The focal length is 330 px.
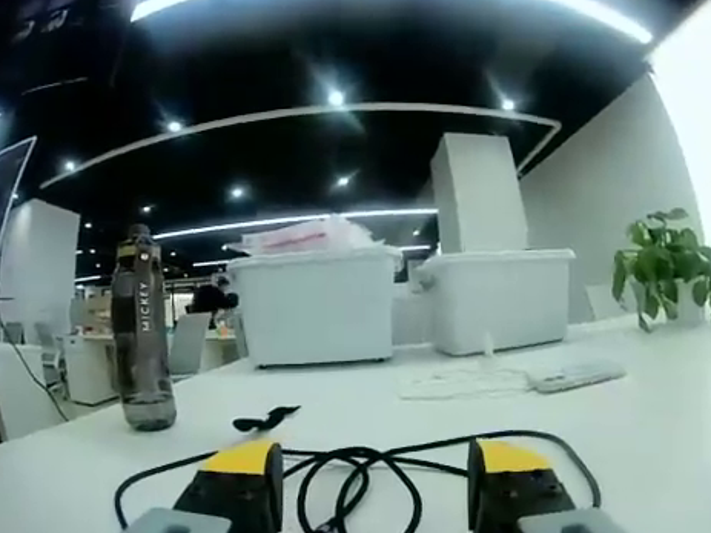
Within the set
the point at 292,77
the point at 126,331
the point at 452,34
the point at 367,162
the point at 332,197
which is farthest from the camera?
the point at 332,197

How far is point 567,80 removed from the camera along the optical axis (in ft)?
7.309

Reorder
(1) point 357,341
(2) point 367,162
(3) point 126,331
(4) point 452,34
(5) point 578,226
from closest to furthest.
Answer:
(3) point 126,331 < (1) point 357,341 < (4) point 452,34 < (5) point 578,226 < (2) point 367,162

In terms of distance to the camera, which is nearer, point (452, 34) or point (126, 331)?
point (126, 331)

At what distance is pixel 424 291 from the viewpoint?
861 mm

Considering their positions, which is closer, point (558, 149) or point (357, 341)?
point (357, 341)

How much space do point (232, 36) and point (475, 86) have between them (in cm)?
221.3

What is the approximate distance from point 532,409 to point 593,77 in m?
3.341

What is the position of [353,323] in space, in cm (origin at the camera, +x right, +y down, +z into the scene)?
(-0.4, 13.5, 76.5)

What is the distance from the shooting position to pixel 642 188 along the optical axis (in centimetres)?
195.7

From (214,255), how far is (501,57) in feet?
17.544

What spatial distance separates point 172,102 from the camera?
2540mm

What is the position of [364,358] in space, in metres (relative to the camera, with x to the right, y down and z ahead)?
(0.021, 0.223, 0.764)

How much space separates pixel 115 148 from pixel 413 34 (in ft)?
10.635

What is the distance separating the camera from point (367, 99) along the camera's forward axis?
114.18 inches

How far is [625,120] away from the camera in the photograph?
200.5 centimetres

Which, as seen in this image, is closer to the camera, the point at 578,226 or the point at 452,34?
the point at 452,34

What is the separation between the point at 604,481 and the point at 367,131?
12.345 feet

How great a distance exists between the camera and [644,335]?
542 mm

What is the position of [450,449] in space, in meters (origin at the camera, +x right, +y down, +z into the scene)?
(0.080, 0.155, 0.236)

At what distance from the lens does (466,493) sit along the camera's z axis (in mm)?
161

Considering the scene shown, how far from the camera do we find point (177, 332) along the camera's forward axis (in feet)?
5.943

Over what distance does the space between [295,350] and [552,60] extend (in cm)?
305.0
